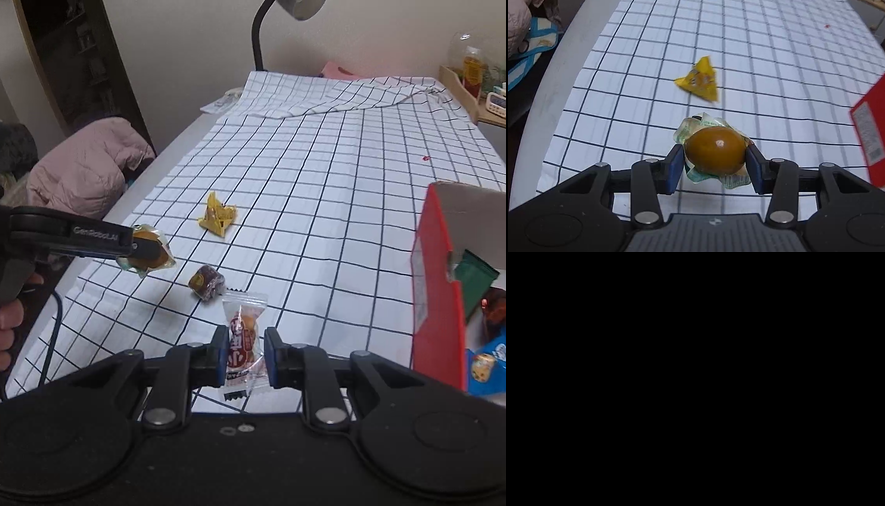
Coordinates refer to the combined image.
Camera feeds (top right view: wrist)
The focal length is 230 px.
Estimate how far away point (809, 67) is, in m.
0.40
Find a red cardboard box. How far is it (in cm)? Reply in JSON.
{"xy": [879, 132], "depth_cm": 28.0}
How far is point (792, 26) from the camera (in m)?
0.48
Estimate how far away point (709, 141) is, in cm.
13.7
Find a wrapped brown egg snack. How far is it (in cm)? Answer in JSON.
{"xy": [715, 153], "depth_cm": 13.3}
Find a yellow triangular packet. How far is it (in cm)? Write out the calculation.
Location: (700, 80)
Edge pixels: (691, 69), (717, 101)
Size in pixels = sqrt((717 - 691)^2 + (101 - 69)^2) = 41 px
Real size ≈ 5.4 cm
Depth = focal length * real size / size in pixels = 230 * 5.4 / 41 = 30.3 cm
